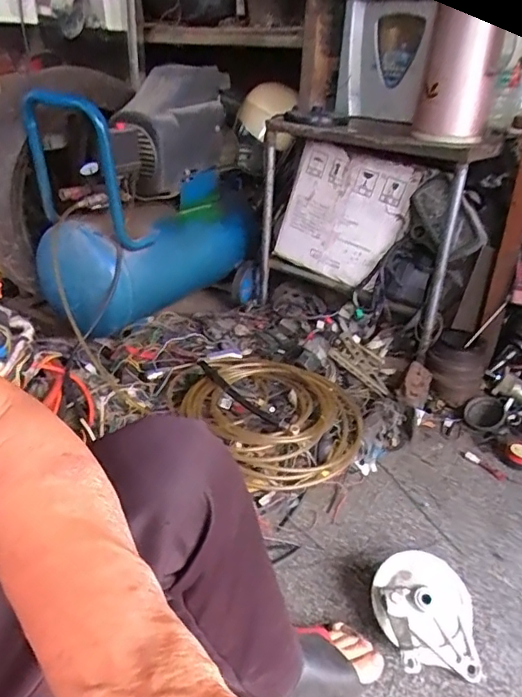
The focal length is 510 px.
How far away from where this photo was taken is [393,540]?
836 mm

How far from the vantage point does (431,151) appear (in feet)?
3.53

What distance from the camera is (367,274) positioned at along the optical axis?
126.6 centimetres

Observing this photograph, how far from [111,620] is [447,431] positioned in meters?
0.99

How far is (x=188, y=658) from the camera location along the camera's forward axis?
184 mm

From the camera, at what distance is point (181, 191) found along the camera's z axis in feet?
4.18

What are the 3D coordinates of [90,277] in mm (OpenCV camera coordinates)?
(-380, -158, 1138)

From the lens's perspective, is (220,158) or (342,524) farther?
(220,158)

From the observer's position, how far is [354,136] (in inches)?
47.60

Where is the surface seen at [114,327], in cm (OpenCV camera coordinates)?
(-33.8, -4.8, 118.2)

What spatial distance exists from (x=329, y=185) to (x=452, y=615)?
0.96 m

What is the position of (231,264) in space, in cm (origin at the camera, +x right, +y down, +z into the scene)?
(-8.9, -25.0, 153.0)

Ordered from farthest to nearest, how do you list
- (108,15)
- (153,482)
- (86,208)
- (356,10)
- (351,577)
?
(108,15) → (356,10) → (86,208) → (351,577) → (153,482)

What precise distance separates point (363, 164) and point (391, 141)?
8.7 centimetres

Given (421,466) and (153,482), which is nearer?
(153,482)

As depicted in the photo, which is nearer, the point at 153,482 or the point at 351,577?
the point at 153,482

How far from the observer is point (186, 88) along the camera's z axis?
1.24 metres

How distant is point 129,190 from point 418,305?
0.71 m

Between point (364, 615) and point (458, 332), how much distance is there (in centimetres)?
70.0

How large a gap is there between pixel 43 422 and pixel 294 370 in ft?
2.80

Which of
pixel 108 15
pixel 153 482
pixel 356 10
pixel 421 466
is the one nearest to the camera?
pixel 153 482

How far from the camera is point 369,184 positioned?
121.4 cm

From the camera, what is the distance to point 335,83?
56.83 inches
